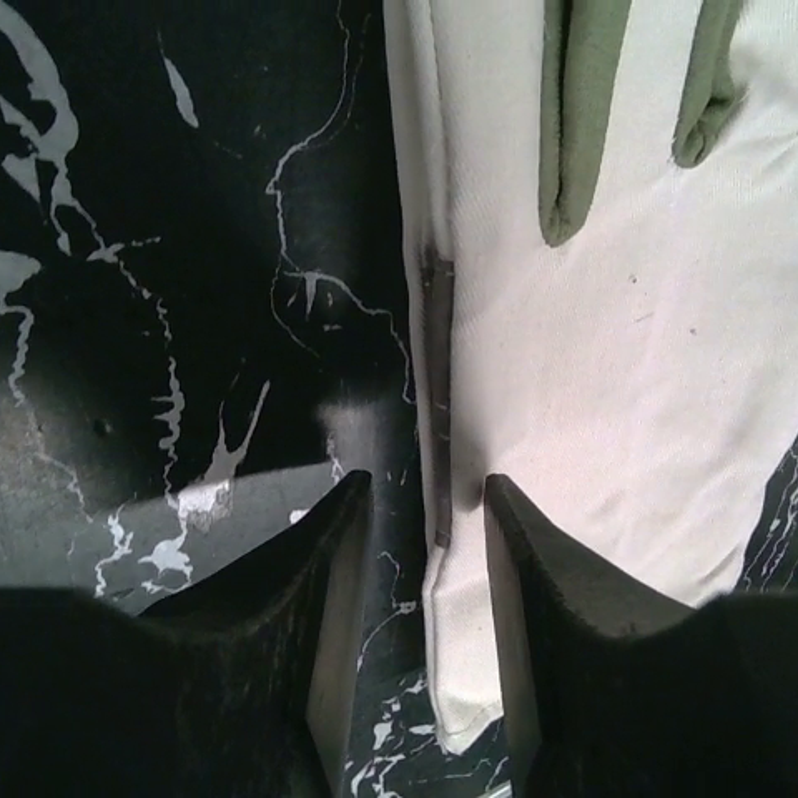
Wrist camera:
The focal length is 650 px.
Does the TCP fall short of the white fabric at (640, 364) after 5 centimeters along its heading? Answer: no
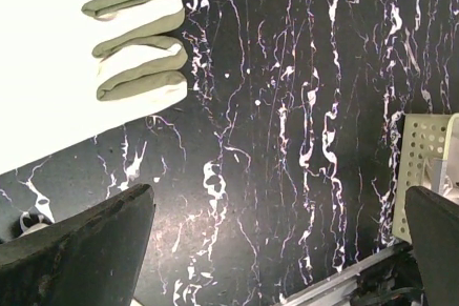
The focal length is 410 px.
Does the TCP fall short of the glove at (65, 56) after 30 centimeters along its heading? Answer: no
